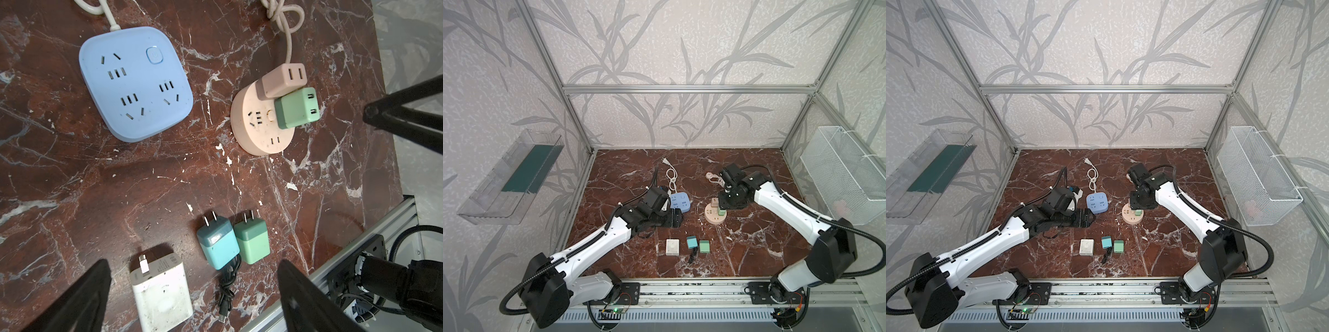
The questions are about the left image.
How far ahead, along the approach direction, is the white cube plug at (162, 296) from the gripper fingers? Roughly 5.2 centimetres ahead of the tips.
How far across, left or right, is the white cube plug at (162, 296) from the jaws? Close to 3.3 centimetres to the left.
